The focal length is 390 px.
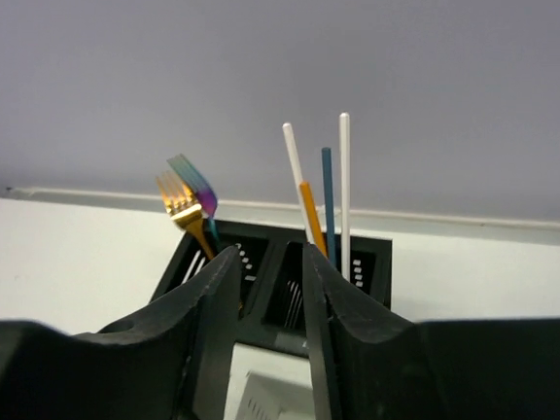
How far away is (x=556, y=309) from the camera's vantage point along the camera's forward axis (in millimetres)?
367

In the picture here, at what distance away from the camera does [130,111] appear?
1.567ft

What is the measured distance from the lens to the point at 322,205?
518 mm

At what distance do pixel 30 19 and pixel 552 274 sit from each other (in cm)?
60.4

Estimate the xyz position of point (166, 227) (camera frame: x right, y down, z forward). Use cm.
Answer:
(-16.1, 2.4, 55.0)

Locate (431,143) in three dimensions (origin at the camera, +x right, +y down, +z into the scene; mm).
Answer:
(157, -69, 394)

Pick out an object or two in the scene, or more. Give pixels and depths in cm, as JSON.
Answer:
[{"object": "dark blue stick", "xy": [327, 196], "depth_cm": 30.7}, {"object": "iridescent fork", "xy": [195, 181], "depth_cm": 33.9}, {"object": "orange stick", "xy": [309, 216], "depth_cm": 30.6}, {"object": "gold fork", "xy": [188, 213], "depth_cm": 34.7}]

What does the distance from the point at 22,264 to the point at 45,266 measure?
4.2 centimetres

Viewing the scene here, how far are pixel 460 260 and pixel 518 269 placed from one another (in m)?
0.06

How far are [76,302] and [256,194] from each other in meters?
0.27

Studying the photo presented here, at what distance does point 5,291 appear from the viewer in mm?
535

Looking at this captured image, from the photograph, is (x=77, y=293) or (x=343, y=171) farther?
(x=77, y=293)

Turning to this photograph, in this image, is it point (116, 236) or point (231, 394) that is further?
point (116, 236)

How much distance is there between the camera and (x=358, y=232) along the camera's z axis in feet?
1.58

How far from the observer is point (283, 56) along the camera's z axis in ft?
1.19

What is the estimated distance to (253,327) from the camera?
0.934 feet

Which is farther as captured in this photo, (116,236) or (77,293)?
(116,236)

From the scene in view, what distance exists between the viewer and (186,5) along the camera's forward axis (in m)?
0.34
